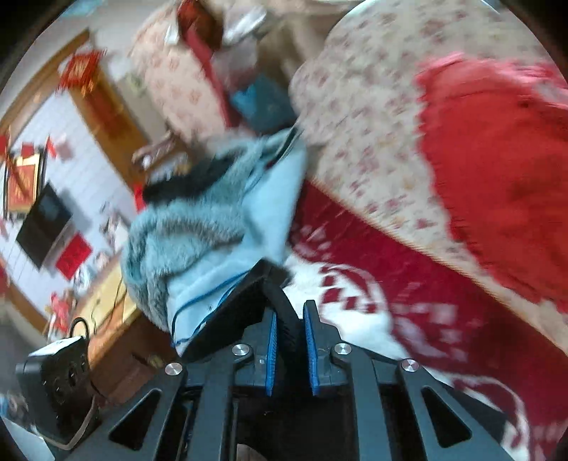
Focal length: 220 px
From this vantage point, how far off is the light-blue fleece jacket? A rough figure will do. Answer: Roughly 36cm from the viewpoint.
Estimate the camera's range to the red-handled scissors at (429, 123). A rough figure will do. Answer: I can't spot any red-handled scissors.
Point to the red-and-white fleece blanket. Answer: (355, 320)
